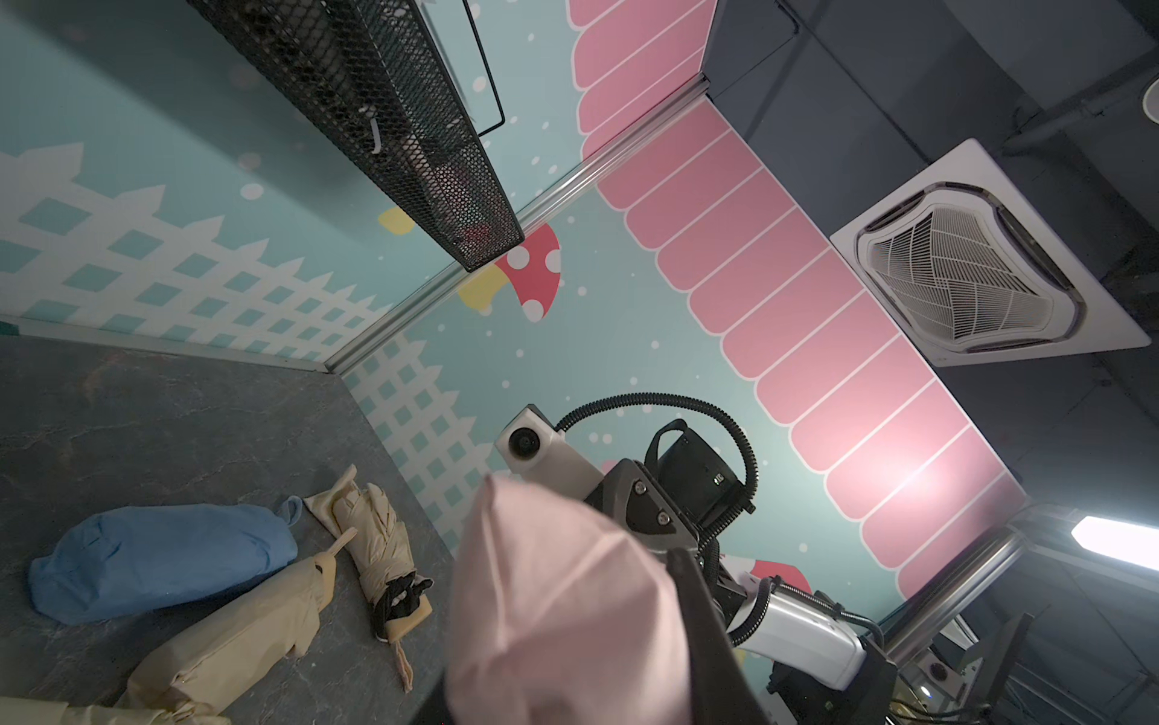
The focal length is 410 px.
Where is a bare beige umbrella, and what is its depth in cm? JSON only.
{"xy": [211, 663], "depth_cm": 27.1}
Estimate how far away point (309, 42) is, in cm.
19.8
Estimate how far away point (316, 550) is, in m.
0.471
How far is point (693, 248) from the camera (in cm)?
82.6
